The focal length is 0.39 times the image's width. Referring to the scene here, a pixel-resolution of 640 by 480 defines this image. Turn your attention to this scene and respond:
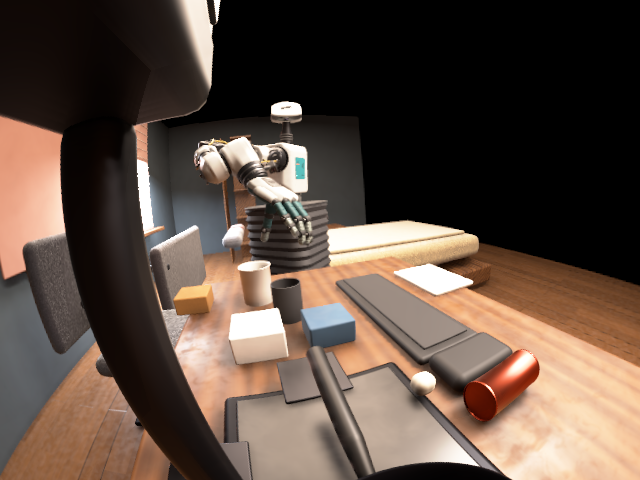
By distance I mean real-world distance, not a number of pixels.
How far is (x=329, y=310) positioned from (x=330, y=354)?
14.4 centimetres

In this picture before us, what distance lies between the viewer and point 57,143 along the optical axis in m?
1.066

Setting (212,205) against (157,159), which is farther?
(212,205)

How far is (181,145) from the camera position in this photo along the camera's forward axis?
14.492 ft

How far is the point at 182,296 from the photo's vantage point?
0.603 m

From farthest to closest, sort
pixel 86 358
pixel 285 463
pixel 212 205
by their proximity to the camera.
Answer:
pixel 212 205 > pixel 86 358 > pixel 285 463

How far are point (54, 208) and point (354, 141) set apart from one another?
18.096 ft

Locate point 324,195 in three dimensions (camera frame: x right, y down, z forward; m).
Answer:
(0.099, -0.976, 5.434)

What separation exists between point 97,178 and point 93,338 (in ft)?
8.652

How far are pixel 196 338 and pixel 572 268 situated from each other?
4071mm

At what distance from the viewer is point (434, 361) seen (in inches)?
12.92

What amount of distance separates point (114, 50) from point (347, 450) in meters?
0.237

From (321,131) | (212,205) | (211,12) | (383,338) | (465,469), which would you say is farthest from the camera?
(321,131)

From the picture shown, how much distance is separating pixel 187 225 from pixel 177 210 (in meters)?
0.388

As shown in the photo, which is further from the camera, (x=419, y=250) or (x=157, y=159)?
(x=157, y=159)

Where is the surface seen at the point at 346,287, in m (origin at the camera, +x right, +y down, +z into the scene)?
(0.075, 0.134, 0.697)

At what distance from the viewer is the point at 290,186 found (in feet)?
3.787

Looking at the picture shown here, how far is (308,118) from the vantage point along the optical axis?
5047mm

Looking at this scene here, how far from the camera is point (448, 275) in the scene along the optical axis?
71.3cm

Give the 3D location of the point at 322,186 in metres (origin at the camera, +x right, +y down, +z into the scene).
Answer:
(0.055, -1.170, 5.389)

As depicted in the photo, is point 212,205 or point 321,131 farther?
point 321,131

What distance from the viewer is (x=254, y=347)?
40.0 centimetres

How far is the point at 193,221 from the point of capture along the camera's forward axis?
4.759 metres
